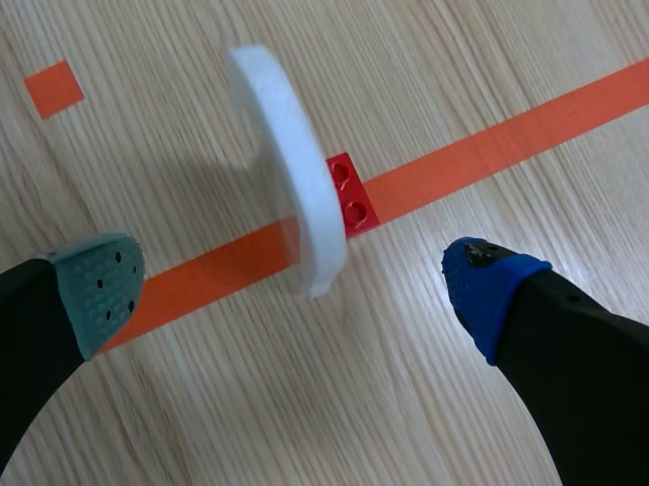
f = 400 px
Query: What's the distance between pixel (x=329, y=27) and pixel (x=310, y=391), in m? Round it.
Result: 0.16 m
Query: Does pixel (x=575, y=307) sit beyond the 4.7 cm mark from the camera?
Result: yes
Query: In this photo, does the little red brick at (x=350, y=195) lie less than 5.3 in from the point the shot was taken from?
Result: no
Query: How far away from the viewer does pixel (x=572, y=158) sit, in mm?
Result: 183 mm
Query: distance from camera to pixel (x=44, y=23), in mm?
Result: 176 mm
